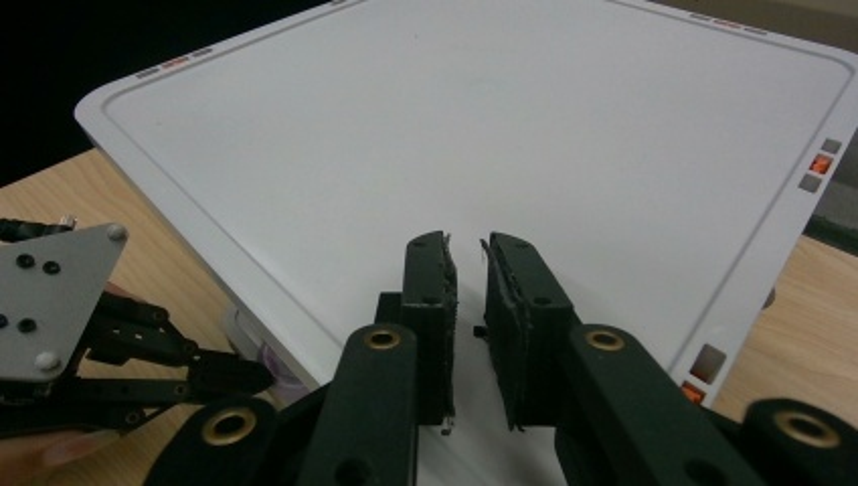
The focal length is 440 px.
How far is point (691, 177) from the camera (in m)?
0.142
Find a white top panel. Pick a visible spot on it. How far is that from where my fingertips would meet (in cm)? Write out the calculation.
Where the fingertips would meet: at (463, 268), depth ≈ 11.2 cm
White top panel: at (527, 122), depth ≈ 16.6 cm
Ahead = object depth - fingertip depth = 16.6 - 11.2 = 5.4 cm
Right of the fingertips ≈ 2.9 cm
Down from the fingertips ≈ -5.2 cm
Straight-line distance = √(ahead² + right² + down²) = √(5.4² + 2.9² + (-5.2)²) = 8.0 cm
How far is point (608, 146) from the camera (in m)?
0.152
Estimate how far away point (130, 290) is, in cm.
32.7
